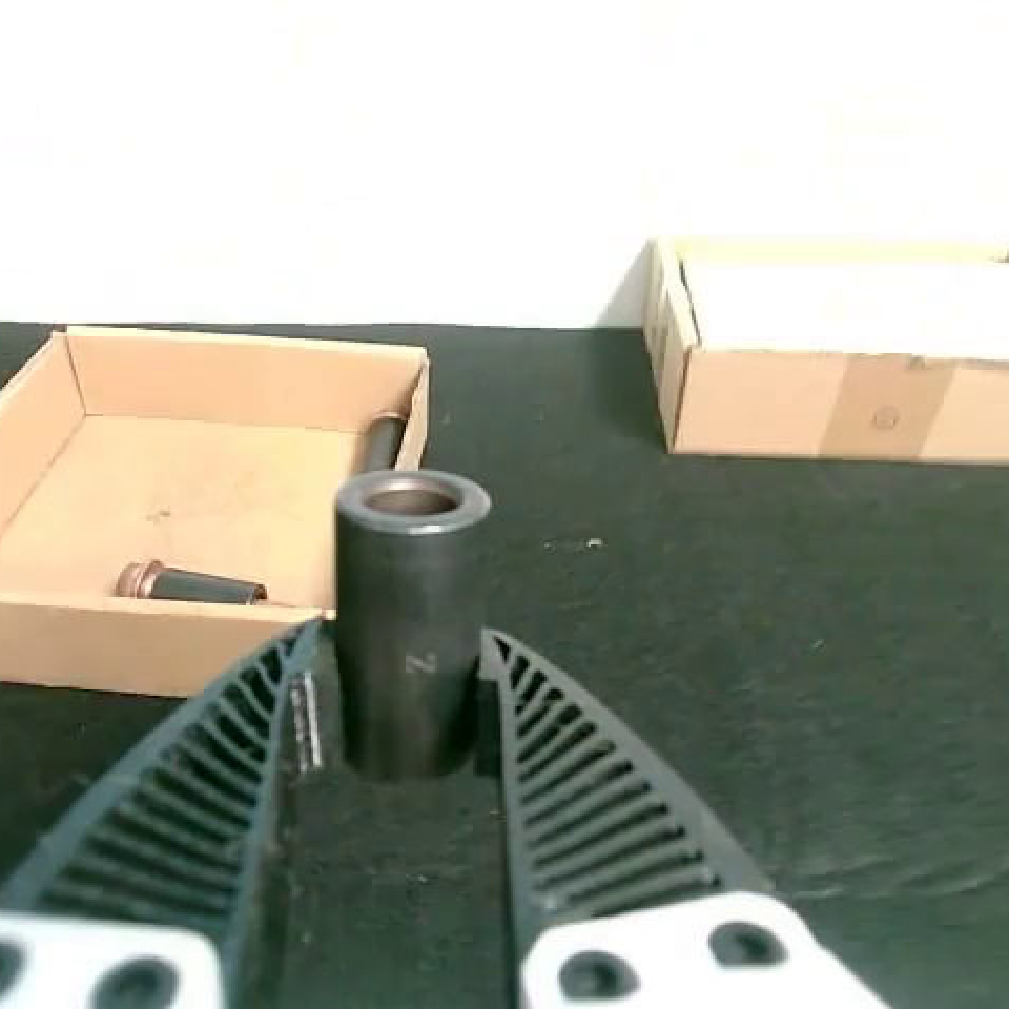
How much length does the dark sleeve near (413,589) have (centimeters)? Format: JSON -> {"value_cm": 4}
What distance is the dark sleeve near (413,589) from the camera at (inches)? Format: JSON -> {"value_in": 4}
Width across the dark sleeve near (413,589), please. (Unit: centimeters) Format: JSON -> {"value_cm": 2}
